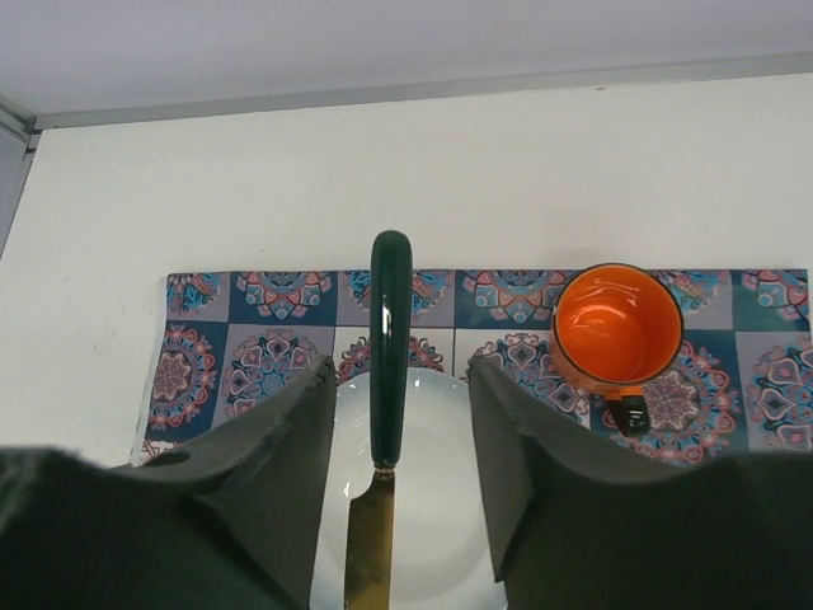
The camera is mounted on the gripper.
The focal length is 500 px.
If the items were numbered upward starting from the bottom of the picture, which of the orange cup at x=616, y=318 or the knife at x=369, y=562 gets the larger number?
the orange cup
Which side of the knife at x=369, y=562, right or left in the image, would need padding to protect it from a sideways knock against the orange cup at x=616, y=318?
right
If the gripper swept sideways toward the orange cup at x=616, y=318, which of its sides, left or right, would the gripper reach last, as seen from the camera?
right
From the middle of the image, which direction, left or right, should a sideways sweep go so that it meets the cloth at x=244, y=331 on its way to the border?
left
